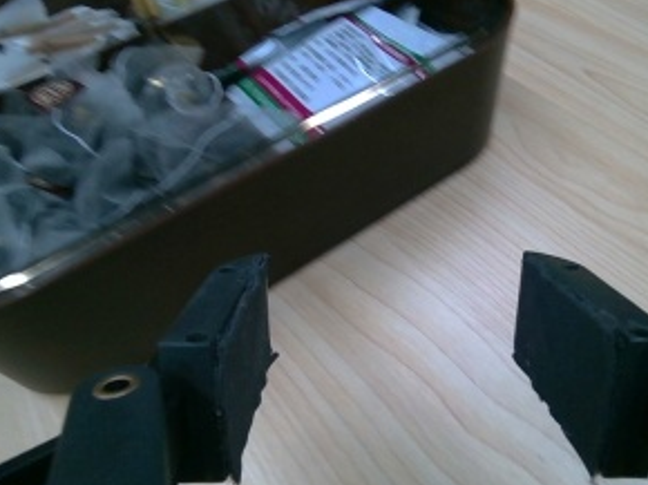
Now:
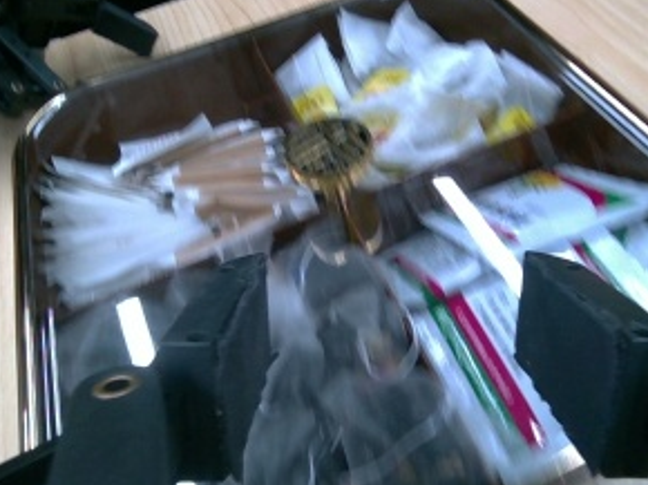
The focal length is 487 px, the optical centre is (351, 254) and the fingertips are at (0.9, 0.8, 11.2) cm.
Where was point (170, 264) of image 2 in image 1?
[3, 86]
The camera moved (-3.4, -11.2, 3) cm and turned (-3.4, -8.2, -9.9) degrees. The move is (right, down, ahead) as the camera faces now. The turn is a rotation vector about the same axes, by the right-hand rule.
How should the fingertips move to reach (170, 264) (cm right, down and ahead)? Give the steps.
In image 1: (3, 86)
Lens distortion: small
With the camera's turn undone = (3, 86) rotated by (3.4, 8.2, 9.9) degrees = (125, 19)
Parallax in y = 19 − 264 = -245 px
Pixels from centre = 19 − 254 = -235 px
Depth = (focal length × move down − pixels from centre × move ahead) ÷ parallax = (487 × (-11.2) − (-235) × 3) ÷ (-245) = (-5454.4 − (-705)) ÷ (-245) = -4749.4 ÷ (-245) = 19.4 cm
Right of the camera = (x − centre x) × depth ÷ focal length = (170 − 351) × 19.4 ÷ 487 = -7.2 cm
Down from the camera = (y − centre y) × depth ÷ focal length = (264 − 254) × 19.4 ÷ 487 = 0.4 cm
Offset = (right, down, depth) − fingertips = (-7.2, 0.4, 19.4) − (0.9, 0.8, 11.2) = (-8.1, -0.4, 8.2) cm
If I closed now, would that point be between the fingertips? no
